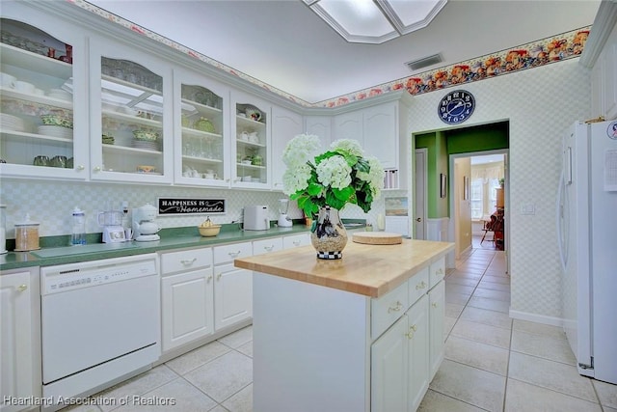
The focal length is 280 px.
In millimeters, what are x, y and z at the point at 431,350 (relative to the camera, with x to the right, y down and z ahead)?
(742, 873, 1693)

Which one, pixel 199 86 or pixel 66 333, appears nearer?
pixel 66 333

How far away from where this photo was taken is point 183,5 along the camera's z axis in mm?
2244

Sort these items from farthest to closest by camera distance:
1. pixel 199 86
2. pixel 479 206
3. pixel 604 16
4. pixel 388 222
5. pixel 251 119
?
pixel 479 206
pixel 388 222
pixel 251 119
pixel 199 86
pixel 604 16

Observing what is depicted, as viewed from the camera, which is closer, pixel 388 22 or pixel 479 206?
pixel 388 22

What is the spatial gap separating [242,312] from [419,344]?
1.73 meters

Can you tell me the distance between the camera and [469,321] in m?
2.84

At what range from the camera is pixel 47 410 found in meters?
1.60

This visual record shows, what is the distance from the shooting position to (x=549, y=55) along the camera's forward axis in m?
2.81

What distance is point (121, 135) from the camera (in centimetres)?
230

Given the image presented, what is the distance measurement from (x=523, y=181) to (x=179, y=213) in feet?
11.7

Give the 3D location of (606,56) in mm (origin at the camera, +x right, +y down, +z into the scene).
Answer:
(2230, -1117, 2096)

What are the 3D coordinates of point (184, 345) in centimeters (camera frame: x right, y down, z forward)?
(-100, 113, 226)

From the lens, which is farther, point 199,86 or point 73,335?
point 199,86

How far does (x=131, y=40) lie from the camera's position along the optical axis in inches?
86.4

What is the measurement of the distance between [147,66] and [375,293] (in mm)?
2541

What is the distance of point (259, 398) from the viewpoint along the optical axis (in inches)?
54.8

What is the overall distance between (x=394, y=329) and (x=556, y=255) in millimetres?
2592

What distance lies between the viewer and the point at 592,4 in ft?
7.51

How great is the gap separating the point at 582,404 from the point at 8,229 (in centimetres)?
382

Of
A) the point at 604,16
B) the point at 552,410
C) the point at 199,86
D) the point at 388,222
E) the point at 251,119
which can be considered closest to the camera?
the point at 552,410

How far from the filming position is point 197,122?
2777 mm

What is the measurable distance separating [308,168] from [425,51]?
102 inches
